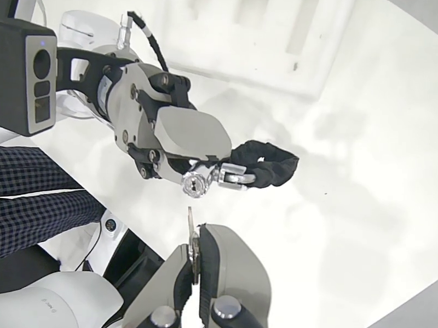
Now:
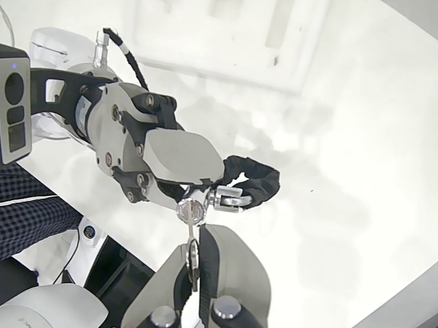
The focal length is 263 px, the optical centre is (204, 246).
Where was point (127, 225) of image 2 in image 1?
[147, 219]
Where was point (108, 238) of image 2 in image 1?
[128, 231]
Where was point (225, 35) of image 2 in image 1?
[248, 41]
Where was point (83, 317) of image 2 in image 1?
[100, 303]
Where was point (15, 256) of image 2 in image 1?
[41, 244]
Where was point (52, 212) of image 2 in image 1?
[77, 205]
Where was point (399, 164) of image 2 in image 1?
[415, 170]
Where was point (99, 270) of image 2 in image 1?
[118, 261]
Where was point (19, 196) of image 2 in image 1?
[48, 188]
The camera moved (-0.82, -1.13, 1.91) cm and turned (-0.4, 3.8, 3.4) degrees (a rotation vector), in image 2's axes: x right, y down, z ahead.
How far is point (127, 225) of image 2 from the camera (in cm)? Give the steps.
Same point in image 1: (147, 219)
Lens distortion: small
With the camera's turn undone = (147, 219) rotated by (0.4, -3.8, -3.4) degrees = (127, 221)
Parallax in y = 221 − 225 = -4 px, too small to triangulate
Depth by eye ≈ 59.0 cm
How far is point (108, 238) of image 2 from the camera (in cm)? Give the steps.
Same point in image 1: (128, 231)
Lens distortion: small
With the camera's turn undone = (128, 231) rotated by (0.4, -3.8, -3.4) degrees = (108, 234)
Parallax in y = 234 − 238 = -4 px, too small to triangulate
Depth by eye ≈ 93.4 cm
